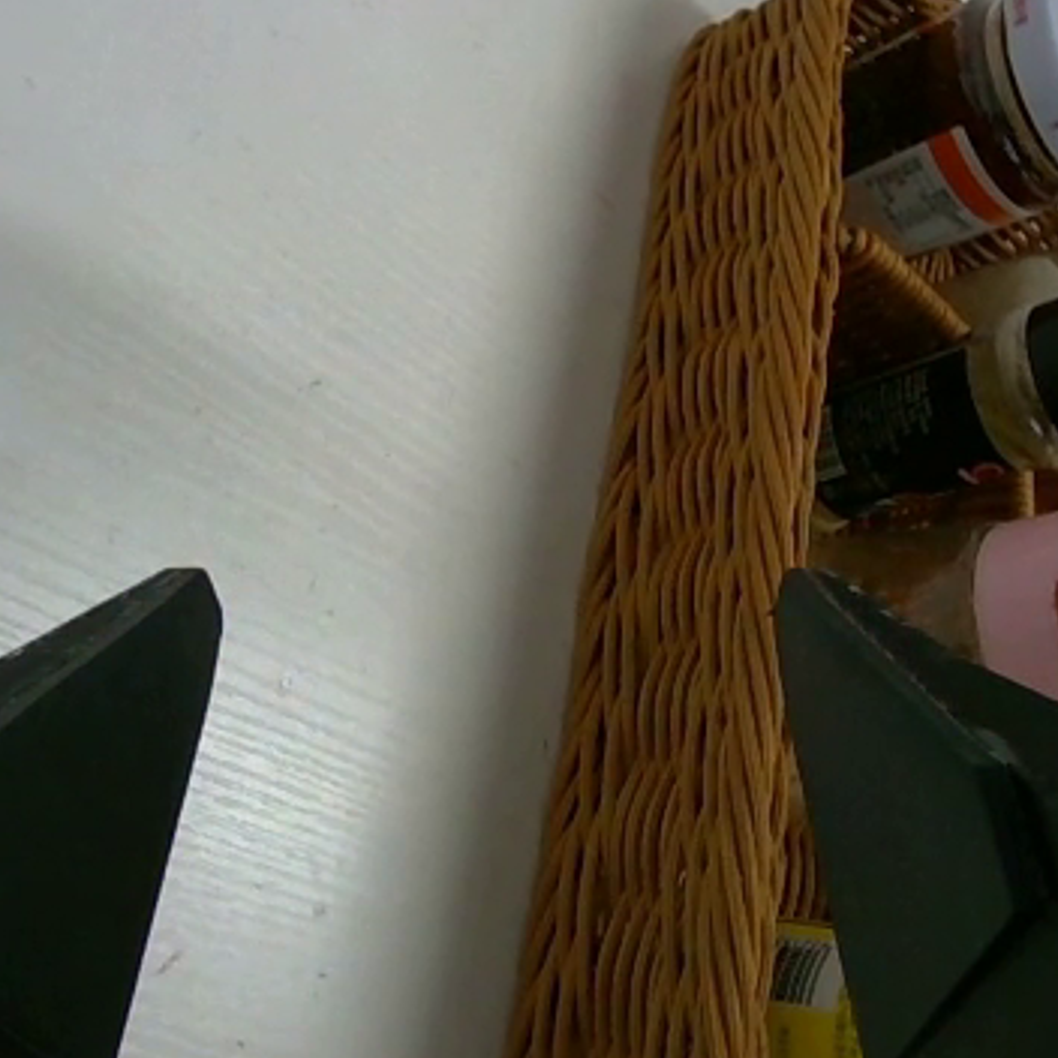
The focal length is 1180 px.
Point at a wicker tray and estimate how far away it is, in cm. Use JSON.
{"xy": [674, 867], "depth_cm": 21.3}
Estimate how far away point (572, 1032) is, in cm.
22.0
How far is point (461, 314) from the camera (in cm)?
27.3
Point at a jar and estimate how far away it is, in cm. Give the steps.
Pixel: (1008, 103)
Opposite edges: (945, 19), (1027, 219)
Size in pixels = √((1027 − 945)² + (219 − 19)²) = 216 px
True size ≈ 5.9 cm
Depth = focal length × true size / size in pixels = 1180 × 5.9 / 216 = 32.2 cm
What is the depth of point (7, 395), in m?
0.20
